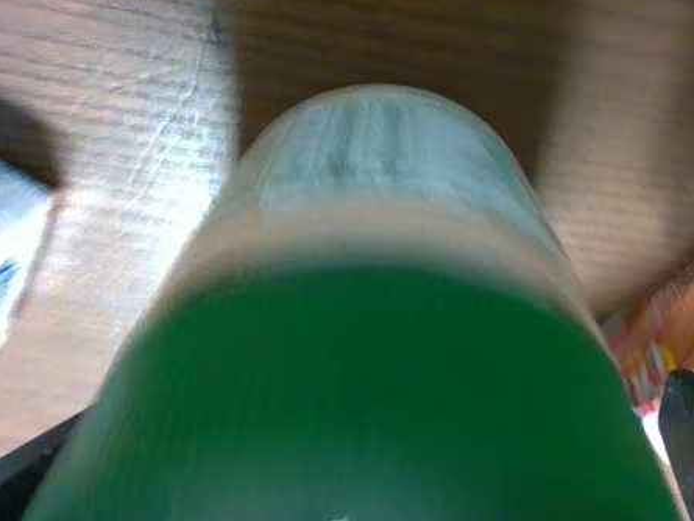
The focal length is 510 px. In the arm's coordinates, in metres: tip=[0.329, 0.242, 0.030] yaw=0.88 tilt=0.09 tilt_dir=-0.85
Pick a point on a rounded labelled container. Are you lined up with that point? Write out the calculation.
Rounded labelled container: at (362, 376)
Spot straight below the gripper: (394, 294)
Offset right in the picture ~ -0.003 m
Offset up in the picture ~ 0.041 m, after correcting for the viewing angle (in raw pixels, the point is below the landing spot)
Picture right, in the arm's axes = (cos(yaw), sin(yaw)) = (cos(0.88), sin(0.88)) = (0.637, 0.771)
Picture up, in the arm's axes = (-sin(yaw), cos(yaw)) = (-0.771, 0.637)
Move = offset right * picture right + offset up * picture up = -0.003 * (0.637, 0.771) + 0.041 * (-0.771, 0.637) = (-0.034, 0.024) m
Goal = tip + move = (0.329, 0.242) + (-0.034, 0.024) = (0.295, 0.266) m
Distance to move = sqrt((-0.034)**2 + 0.024**2) = 0.042 m
Lined up (within 0.02 m)? 0.042 >= 0.02, so no
